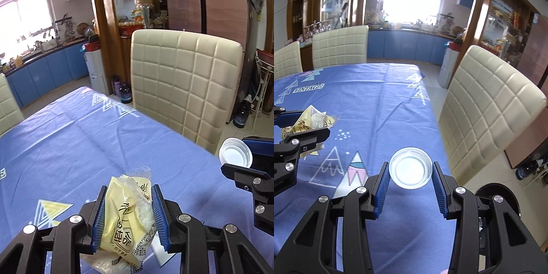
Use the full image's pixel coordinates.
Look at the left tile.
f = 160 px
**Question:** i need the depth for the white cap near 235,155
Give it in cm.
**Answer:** 14.8 cm

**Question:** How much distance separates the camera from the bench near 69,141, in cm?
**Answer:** 35.5 cm

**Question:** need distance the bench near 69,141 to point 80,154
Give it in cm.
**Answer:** 6.3 cm

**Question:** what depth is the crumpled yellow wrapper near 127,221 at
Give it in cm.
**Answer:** 9.0 cm

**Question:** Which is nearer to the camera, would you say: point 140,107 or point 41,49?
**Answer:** point 140,107

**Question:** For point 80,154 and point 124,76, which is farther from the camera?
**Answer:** point 124,76

